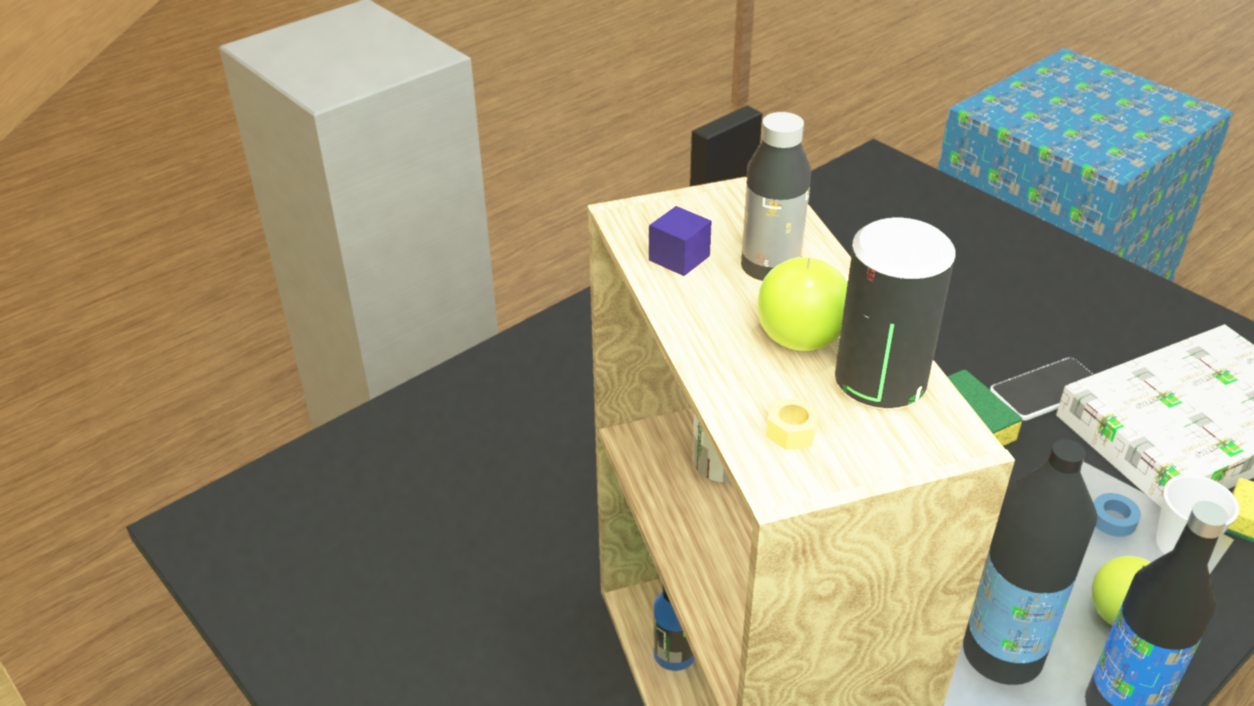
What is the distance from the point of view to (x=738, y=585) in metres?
1.038

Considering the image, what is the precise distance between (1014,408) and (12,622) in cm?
191.4

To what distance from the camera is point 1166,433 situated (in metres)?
1.491

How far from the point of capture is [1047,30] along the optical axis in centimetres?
429.6

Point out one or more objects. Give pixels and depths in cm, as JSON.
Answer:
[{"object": "bottle", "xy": [1031, 568], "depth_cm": 115.3}]

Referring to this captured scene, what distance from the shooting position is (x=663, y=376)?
1174 mm

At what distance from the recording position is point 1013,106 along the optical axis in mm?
2484

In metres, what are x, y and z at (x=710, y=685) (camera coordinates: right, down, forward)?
(0.068, 0.271, 0.959)

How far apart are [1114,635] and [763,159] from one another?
643 mm

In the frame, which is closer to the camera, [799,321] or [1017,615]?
[799,321]

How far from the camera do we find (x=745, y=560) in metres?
1.060

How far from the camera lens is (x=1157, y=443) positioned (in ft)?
4.842

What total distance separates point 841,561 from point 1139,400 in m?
0.908

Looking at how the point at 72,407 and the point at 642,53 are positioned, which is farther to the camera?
the point at 642,53

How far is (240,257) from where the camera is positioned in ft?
10.613

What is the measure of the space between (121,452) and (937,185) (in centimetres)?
185.8

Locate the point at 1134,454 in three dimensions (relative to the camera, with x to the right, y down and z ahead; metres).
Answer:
(0.637, 0.128, 1.480)

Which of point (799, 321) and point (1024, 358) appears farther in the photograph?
point (1024, 358)
